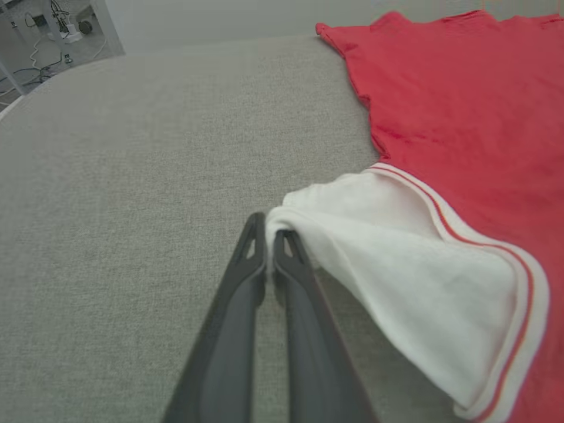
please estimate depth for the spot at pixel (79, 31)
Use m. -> approximately 1.497 metres
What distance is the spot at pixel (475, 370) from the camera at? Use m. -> approximately 0.110 metres
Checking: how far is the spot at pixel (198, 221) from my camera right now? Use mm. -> approximately 181 millimetres
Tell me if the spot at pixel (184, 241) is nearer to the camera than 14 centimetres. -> nope
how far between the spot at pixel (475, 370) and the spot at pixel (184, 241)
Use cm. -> approximately 15.1 centimetres
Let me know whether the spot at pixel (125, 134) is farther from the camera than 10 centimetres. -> yep
